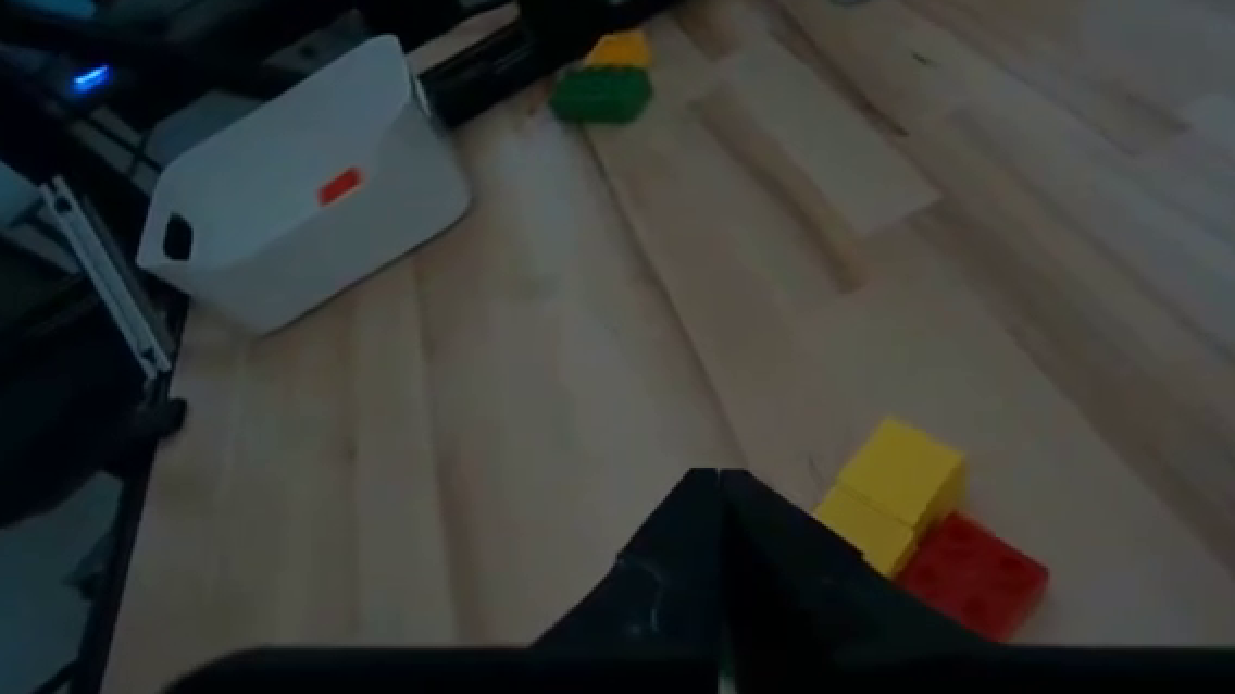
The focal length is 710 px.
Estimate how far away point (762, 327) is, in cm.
32.2
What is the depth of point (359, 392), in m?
0.403
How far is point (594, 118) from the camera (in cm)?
46.8
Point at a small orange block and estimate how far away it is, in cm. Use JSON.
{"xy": [620, 48], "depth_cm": 47.7}
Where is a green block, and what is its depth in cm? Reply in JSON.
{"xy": [601, 92], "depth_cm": 45.8}
